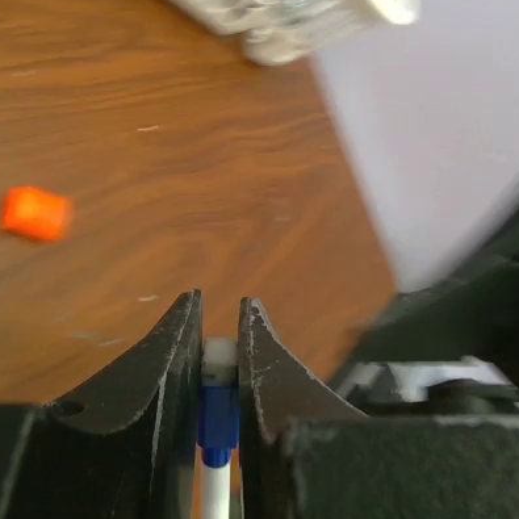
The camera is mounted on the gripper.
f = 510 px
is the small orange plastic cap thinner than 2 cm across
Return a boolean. false
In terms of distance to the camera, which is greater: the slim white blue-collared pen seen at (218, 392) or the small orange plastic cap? the small orange plastic cap
